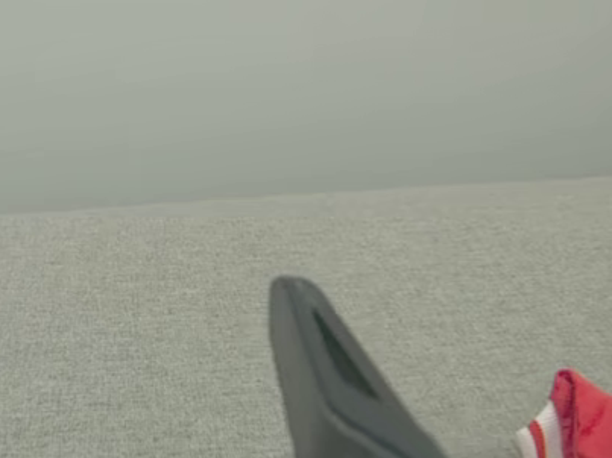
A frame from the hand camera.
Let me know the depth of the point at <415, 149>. ~75.4 centimetres
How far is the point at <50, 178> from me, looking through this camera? ~69.8 centimetres
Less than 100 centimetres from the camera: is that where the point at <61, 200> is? Yes
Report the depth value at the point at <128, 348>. ~32.4 centimetres
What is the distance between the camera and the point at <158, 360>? ~31.8 centimetres
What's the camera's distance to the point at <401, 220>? ~46.0 centimetres
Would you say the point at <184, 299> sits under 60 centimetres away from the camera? Yes
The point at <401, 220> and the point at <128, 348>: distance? ~19.6 centimetres
